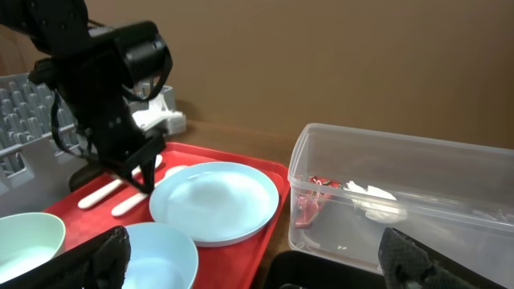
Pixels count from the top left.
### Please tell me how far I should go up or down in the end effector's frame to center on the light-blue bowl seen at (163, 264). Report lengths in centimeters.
down 16.7cm

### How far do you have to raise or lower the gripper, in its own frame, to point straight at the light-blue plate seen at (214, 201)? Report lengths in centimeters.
down 17.2cm

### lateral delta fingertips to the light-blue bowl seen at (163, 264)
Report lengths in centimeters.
left 10.1cm

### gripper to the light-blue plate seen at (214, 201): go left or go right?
left

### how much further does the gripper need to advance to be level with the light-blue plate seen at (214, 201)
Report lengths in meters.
0.251m

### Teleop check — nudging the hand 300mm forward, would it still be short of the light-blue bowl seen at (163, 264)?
nope

